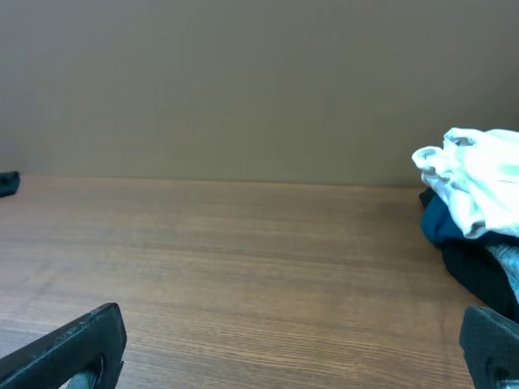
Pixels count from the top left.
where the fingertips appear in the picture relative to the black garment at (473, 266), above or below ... below
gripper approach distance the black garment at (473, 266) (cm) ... 23.4
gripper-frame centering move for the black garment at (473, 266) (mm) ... right 181, then down 152
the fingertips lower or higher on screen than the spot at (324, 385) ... higher
